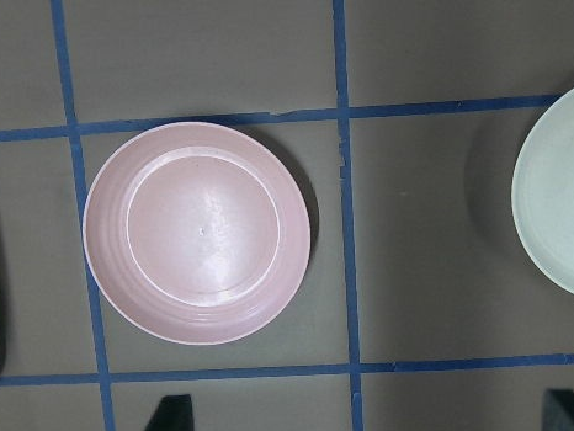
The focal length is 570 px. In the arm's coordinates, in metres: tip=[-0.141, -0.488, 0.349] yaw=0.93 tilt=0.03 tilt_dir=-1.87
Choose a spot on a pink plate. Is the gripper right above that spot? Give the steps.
Pink plate: at (197, 237)
Where the gripper would land: (347, 213)
Error right in the picture ≈ -0.138 m
Error up in the picture ≈ -0.021 m
Picture right, in the arm's axes = (cos(yaw), sin(yaw)) = (cos(0.93), sin(0.93)) = (0.598, 0.802)
Picture up, in the arm's axes = (-sin(yaw), cos(yaw)) = (-0.802, 0.598)
Move = error right * picture right + error up * picture up = -0.138 * (0.598, 0.802) + (-0.021) * (-0.802, 0.598) = (-0.066, -0.123) m
Goal = tip + move = (-0.141, -0.488) + (-0.066, -0.123) = (-0.207, -0.611) m
Length of the move = sqrt((-0.066)^2 + (-0.123)^2) = 0.140 m
Lined up (within 0.02 m)? 0.140 >= 0.02, so no
